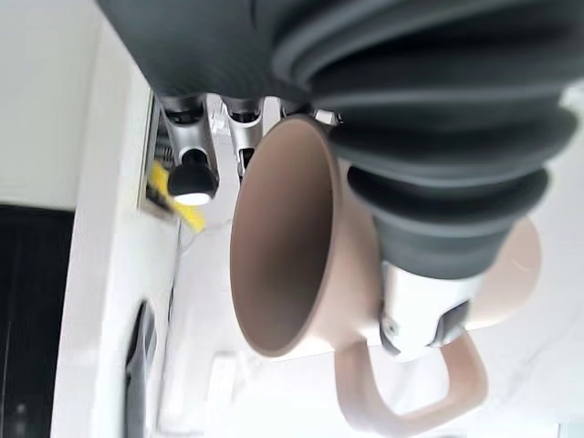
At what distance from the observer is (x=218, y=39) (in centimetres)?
6.2

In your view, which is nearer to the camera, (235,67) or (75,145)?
(235,67)

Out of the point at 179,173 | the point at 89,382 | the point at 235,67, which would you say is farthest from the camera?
the point at 89,382

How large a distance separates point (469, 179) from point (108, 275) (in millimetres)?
349

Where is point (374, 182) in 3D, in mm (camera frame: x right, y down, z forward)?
(17, -12, 61)

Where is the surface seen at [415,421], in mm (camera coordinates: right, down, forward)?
(41, 63, 95)

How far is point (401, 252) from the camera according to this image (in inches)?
2.45

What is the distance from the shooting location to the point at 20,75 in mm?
322

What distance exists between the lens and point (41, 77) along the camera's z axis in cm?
32.7

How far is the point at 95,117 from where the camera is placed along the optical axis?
30.2cm

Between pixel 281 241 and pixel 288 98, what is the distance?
0.230 ft

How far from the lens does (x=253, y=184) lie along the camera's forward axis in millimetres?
133

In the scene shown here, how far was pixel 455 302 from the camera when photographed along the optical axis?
7.0 centimetres

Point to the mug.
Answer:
(292, 255)

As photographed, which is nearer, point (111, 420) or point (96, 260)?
point (96, 260)

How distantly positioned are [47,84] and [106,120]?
104 millimetres

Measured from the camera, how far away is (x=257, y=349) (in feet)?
0.334

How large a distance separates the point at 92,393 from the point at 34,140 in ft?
0.956
